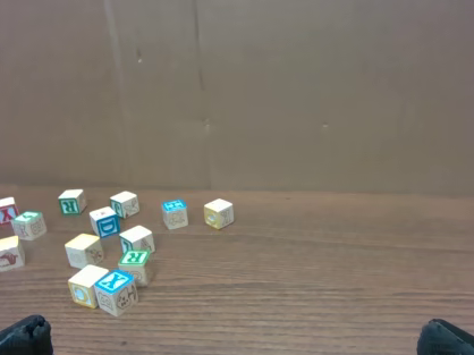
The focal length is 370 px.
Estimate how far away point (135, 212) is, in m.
0.572
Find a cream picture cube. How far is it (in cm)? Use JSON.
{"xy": [84, 250], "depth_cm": 43.4}
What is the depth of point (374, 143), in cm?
57.8
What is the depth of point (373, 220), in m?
0.530
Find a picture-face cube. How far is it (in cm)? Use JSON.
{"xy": [82, 282], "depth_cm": 37.5}
